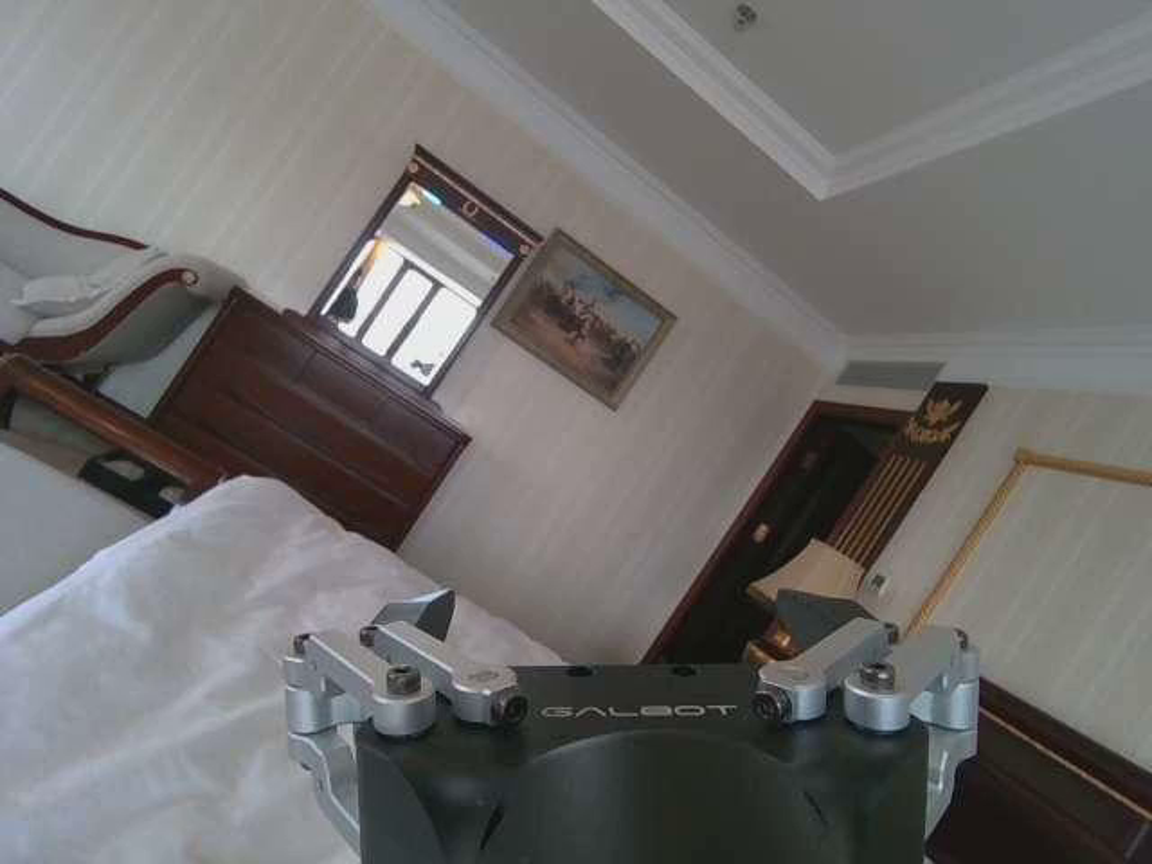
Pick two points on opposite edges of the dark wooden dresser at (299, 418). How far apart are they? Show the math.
Actual span: about 111.2 cm
Edges: (196, 349), (425, 502)
Span in the image = sqrt((425 - 196)^2 + (502 - 349)^2) = 275 px
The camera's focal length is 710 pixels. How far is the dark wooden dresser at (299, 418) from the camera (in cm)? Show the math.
Depth = focal length * actual span / span in the image = 710 * 111.2 / 275 = 287.1 cm
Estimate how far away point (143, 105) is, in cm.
307.2
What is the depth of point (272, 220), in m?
3.253
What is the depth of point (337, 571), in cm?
132.8
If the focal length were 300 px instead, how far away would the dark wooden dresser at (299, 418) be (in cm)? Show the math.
Depth = focal length * actual span / span in the image = 300 * 111.2 / 275 = 121.3 cm
